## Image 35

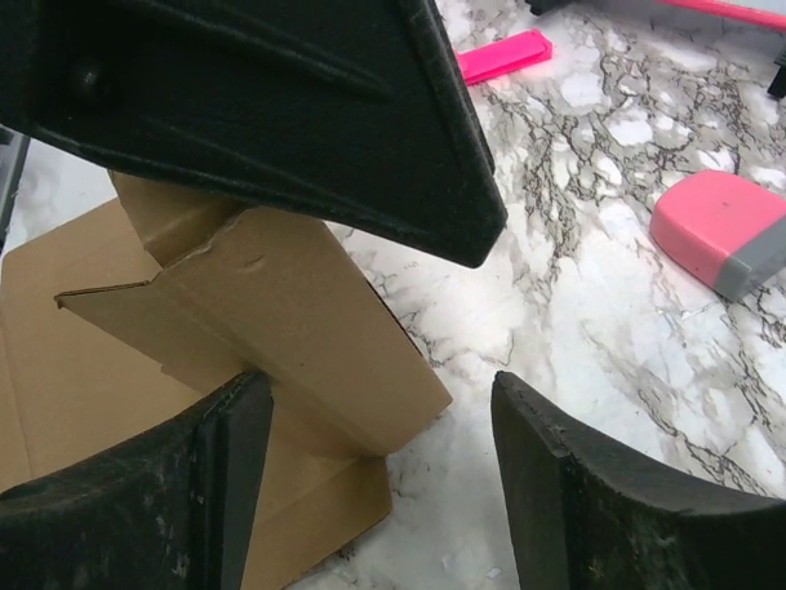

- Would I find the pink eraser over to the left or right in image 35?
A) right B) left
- A
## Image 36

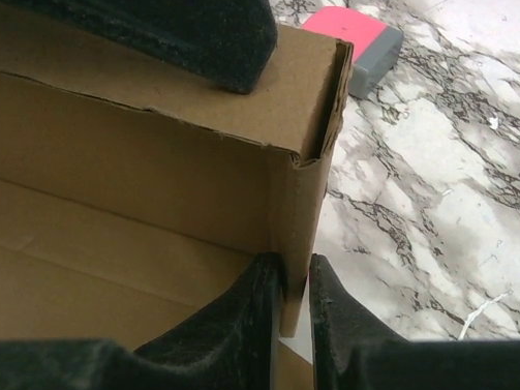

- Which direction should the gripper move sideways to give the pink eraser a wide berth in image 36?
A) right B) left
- B
